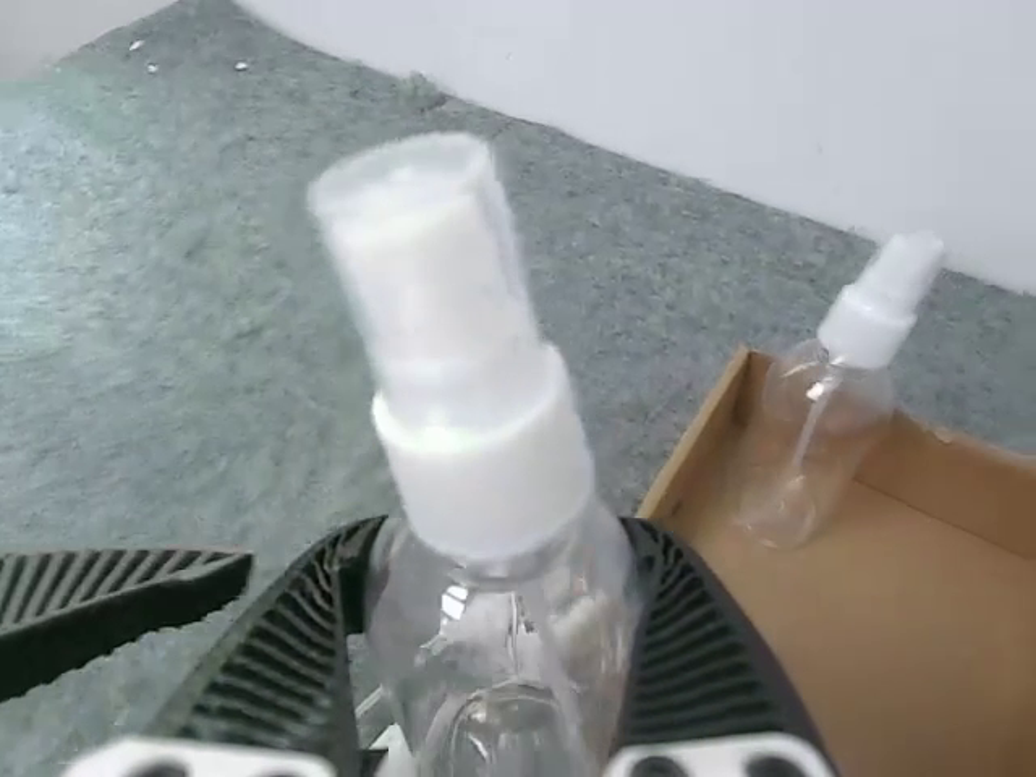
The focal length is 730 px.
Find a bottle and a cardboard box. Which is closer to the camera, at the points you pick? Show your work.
Bottle: at (826, 408), depth ≈ 31.6 cm
Cardboard box: at (897, 622), depth ≈ 35.2 cm
Compare the depths: 31.6 < 35.2
Closer to the camera: bottle
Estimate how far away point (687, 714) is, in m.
0.084
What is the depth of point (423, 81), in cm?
68.1
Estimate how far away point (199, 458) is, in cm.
39.9
